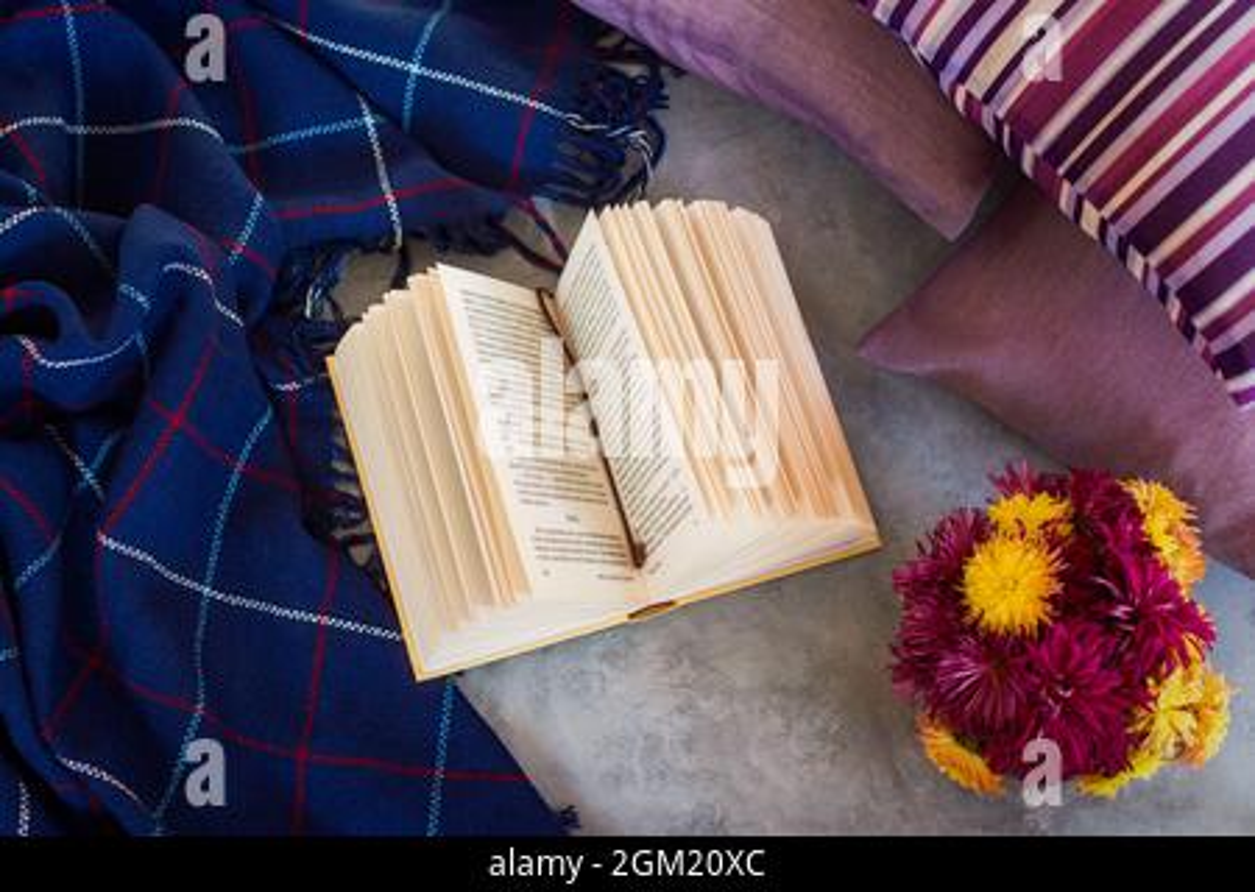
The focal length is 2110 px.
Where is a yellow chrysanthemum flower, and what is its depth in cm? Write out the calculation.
Position in the image: (1169, 531)
Edge pixels: (1142, 480), (1197, 581)
Size in the image = √((1197 - 1142)² + (581 - 480)²) = 115 px
Actual size ≈ 6.0 cm
Distance from the camera = focal length · actual size / size in the image = 2110 · 6.0 / 115 = 110.1 cm
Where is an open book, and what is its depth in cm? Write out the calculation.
Position in the image: (598, 436)
Edge pixels: (369, 503), (815, 369)
Size in the image = √((815 - 369)² + (503 - 369)²) = 466 px
Actual size ≈ 26.1 cm
Distance from the camera = focal length · actual size / size in the image = 2110 · 26.1 / 466 = 118.2 cm
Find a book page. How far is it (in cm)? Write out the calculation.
Position in the image: (628, 405)
Edge pixels: (589, 216), (679, 570)
Size in the image = √((679 - 589)² + (570 - 216)²) = 365 px
Actual size ≈ 20.4 cm
Distance from the camera = focal length · actual size / size in the image = 2110 · 20.4 / 365 = 117.9 cm
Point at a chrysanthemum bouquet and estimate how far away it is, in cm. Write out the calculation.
Position in the image: (1061, 634)
Edge pixels: (902, 623), (1211, 645)
Size in the image = √((1211 - 902)² + (645 - 623)²) = 310 px
Actual size ≈ 15.8 cm
Distance from the camera = focal length · actual size / size in the image = 2110 · 15.8 / 310 = 107.5 cm
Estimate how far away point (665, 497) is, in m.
1.15
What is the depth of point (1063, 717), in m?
1.06
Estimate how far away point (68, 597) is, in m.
1.19
